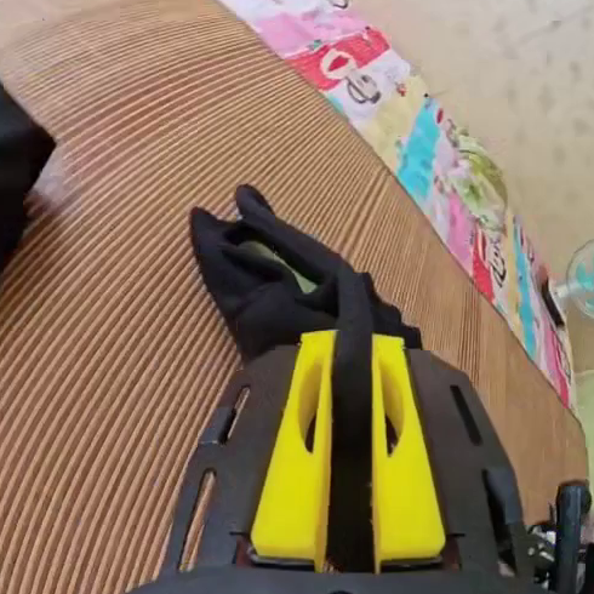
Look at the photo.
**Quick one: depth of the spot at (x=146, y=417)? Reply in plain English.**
Depth: 9.8 inches.

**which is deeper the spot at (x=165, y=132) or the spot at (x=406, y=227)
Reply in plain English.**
The spot at (x=406, y=227) is farther.

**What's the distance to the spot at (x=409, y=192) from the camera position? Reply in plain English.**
It's 27.3 inches away.

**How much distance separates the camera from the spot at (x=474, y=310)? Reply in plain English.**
I'd estimate 27.6 inches.

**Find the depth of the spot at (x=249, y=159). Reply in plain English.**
16.9 inches, roughly.

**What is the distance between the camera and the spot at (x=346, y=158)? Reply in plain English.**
22.8 inches from the camera.

